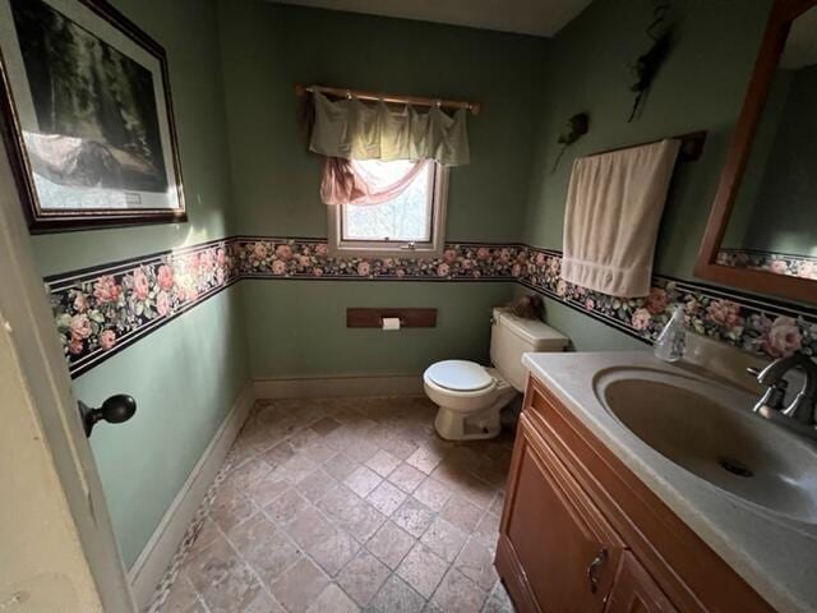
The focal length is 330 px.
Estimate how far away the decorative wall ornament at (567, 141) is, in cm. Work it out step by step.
Opposite edges: (590, 121), (550, 169)
True size ≈ 30.9 cm
Apparent size = √((590 - 550)² + (169 - 121)²) = 62 px
Depth = focal length · true size / apparent size = 330 · 30.9 / 62 = 164.5 cm
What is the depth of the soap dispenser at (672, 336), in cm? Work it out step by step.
Opposite edges: (678, 304), (671, 362)
True size ≈ 19.6 cm
Apparent size = √((678 - 671)² + (362 - 304)²) = 58 px
Depth = focal length · true size / apparent size = 330 · 19.6 / 58 = 111.5 cm
